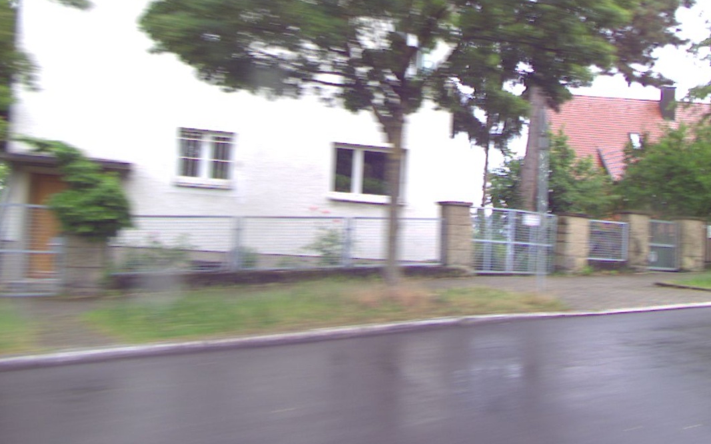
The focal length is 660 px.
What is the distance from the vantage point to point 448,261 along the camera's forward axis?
45.5ft

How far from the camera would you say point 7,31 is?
7.43 metres

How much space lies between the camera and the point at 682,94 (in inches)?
863

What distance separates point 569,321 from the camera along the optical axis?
865 centimetres

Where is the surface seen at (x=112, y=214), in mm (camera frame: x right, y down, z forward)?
(-3929, -133, 10600)

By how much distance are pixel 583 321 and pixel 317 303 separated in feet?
11.5

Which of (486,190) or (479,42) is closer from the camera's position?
(479,42)

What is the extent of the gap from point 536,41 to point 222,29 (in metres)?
4.57

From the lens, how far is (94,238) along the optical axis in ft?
34.6

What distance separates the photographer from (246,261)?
42.8 ft

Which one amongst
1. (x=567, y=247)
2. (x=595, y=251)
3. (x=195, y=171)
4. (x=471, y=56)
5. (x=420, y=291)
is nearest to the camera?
(x=420, y=291)

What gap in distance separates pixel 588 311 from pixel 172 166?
9.04m

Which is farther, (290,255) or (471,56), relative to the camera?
(290,255)

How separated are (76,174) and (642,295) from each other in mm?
9296

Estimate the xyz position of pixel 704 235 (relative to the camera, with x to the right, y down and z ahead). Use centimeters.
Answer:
(909, 32, 1719)

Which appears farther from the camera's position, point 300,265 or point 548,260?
point 548,260

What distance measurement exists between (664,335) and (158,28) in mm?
14913

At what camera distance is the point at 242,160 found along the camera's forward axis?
47.5 feet

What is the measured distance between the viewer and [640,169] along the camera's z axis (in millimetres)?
18280

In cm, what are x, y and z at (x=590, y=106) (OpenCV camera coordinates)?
(1311, -620, 3638)

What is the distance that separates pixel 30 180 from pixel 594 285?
11490mm

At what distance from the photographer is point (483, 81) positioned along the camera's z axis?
438 inches

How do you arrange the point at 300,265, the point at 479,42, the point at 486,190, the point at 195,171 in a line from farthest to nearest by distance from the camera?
the point at 486,190 → the point at 195,171 → the point at 300,265 → the point at 479,42
